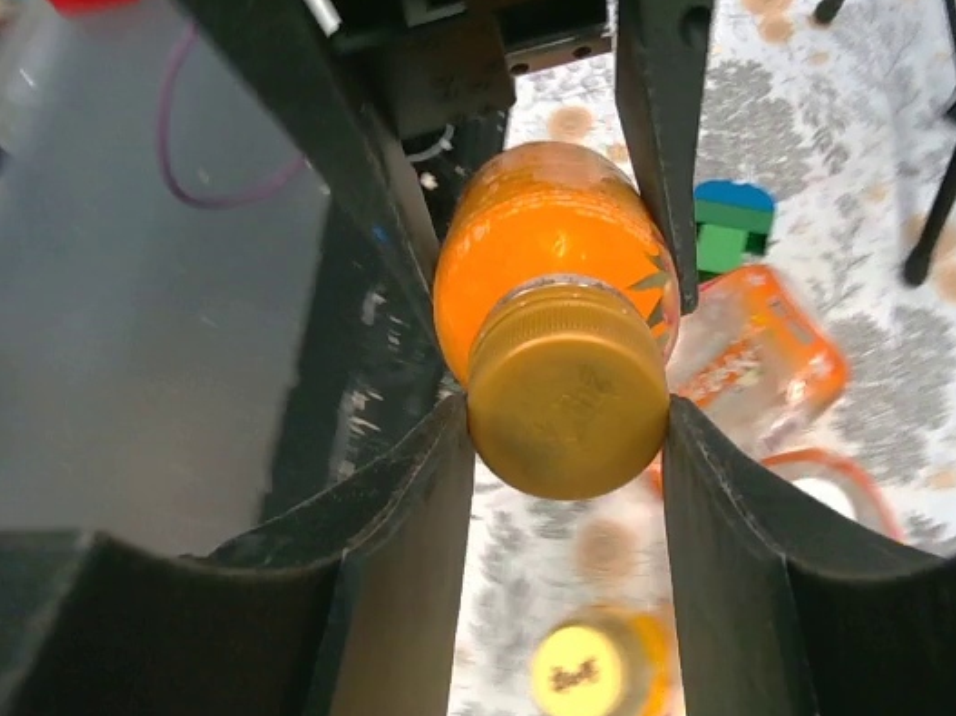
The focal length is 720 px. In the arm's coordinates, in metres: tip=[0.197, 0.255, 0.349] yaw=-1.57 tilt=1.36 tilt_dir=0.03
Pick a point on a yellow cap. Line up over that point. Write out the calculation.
Yellow cap: pixel (566, 381)
Going straight down, the gripper lands at: (570, 413)
Offset right in the image: about 0.002 m
Offset up in the image: about -0.001 m
Image right, in the arm's axes = (cos(yaw), sin(yaw)) = (cos(-1.57), sin(-1.57)) = (0.001, -1.000)
Image up, in the arm's axes = (-sin(yaw), cos(yaw)) = (1.000, 0.001)
Move = offset right * image right + offset up * image up = 0.002 * (0.001, -1.000) + (-0.001) * (1.000, 0.001) = (-0.001, -0.002) m
New position = tip + move = (0.197, 0.255) + (-0.001, -0.002) = (0.196, 0.253) m
Length of the move = sqrt((-0.001)^2 + (-0.002)^2) = 0.002 m
Already lined up (within 0.02 m)? 0.002 < 0.02, so yes
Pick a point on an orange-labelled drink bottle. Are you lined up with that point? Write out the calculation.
Orange-labelled drink bottle: pixel (554, 296)
Going straight down, the gripper lands at: (570, 413)
Offset right in the image: about 0.000 m
Offset up in the image: about 0.015 m
Image right, in the arm's axes = (cos(yaw), sin(yaw)) = (cos(-1.57), sin(-1.57)) = (0.001, -1.000)
Image up, in the arm's axes = (-sin(yaw), cos(yaw)) = (1.000, 0.001)
Move = offset right * image right + offset up * image up = 0.000 * (0.001, -1.000) + 0.015 * (1.000, 0.001) = (0.015, 0.000) m
New position = tip + move = (0.197, 0.255) + (0.015, 0.000) = (0.212, 0.255) m
Length of the move = sqrt(0.015^2 + 0.000^2) = 0.015 m
Lined up (within 0.02 m)? 0.015 < 0.02, so yes
